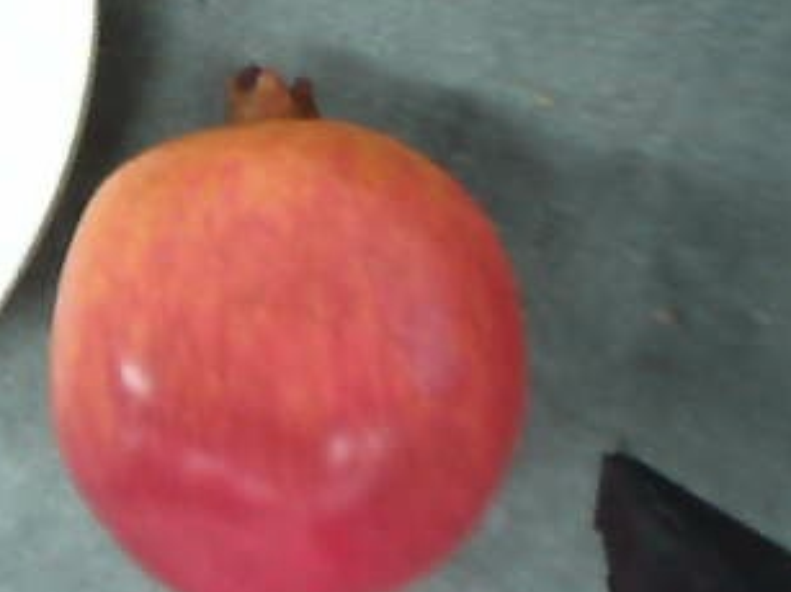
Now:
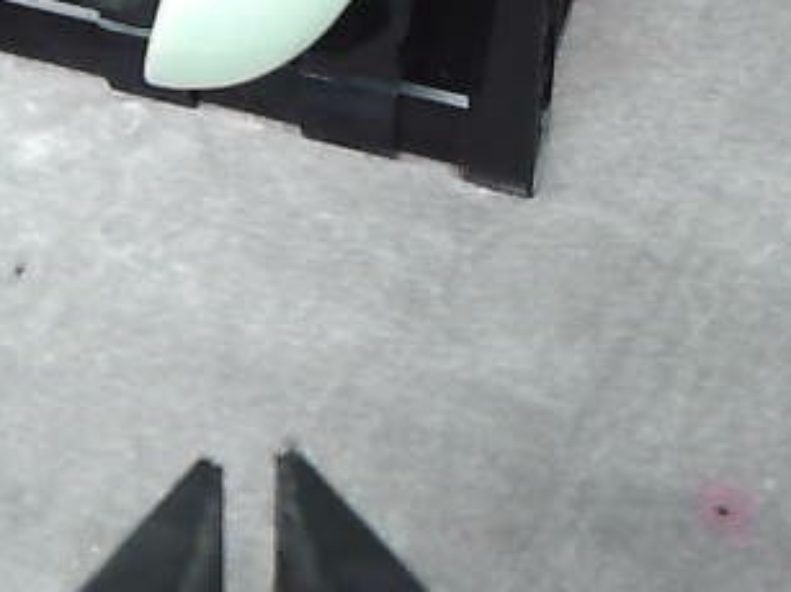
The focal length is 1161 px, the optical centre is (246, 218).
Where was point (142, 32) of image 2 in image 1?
out of view
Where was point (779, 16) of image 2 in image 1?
out of view
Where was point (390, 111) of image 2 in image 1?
out of view
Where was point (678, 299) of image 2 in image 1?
out of view
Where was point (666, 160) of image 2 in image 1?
out of view
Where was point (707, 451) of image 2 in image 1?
out of view
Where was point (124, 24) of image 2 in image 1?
out of view
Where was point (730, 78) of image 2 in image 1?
out of view
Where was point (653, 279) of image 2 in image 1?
out of view
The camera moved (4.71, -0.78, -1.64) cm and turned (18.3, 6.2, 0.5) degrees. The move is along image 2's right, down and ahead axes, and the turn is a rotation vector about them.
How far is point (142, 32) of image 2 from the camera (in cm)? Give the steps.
Same point in image 1: out of view, so can't triangulate
Depth by eye ≈ 26.7 cm
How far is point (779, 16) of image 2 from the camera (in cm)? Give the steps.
Same point in image 1: out of view, so can't triangulate
Depth by eye ≈ 26.8 cm
